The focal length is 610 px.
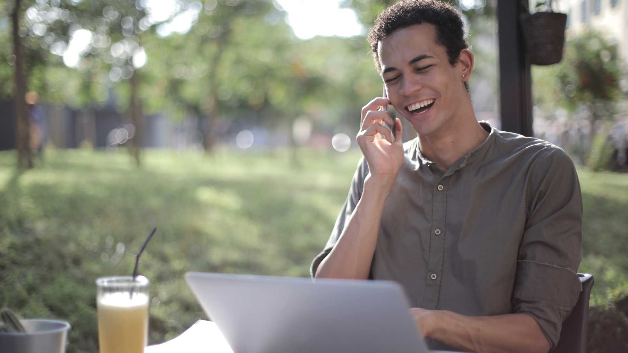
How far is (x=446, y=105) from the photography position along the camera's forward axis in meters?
1.80

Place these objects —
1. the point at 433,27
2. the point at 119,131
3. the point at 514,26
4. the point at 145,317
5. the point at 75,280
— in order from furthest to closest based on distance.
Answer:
the point at 119,131
the point at 75,280
the point at 514,26
the point at 433,27
the point at 145,317

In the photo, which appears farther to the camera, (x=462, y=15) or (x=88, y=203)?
(x=88, y=203)

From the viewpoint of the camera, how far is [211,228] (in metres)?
6.03

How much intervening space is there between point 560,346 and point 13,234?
3.46 metres

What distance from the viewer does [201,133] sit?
25.8m

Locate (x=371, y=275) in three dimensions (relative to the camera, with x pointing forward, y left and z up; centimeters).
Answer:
(184, -17, -30)

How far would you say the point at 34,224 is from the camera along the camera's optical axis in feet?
13.8

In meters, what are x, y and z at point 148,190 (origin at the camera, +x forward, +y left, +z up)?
(6.55, 1.78, -0.15)

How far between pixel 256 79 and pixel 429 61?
8898 mm

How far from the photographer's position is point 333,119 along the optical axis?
33.6m

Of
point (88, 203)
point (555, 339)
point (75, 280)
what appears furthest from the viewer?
point (88, 203)

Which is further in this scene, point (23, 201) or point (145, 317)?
point (23, 201)

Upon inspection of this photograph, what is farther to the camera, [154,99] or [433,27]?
[154,99]

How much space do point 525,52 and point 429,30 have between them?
1.17 meters

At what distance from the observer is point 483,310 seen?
1612mm

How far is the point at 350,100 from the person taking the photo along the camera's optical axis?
43.8 ft

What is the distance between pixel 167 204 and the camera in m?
6.25

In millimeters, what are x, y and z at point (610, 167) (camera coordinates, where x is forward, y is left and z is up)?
(4168, -2034, 61)

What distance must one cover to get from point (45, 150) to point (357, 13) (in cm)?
305

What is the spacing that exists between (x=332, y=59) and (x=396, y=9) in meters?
9.49

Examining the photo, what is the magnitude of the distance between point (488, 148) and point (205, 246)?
4188 mm

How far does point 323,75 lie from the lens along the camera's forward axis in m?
12.2
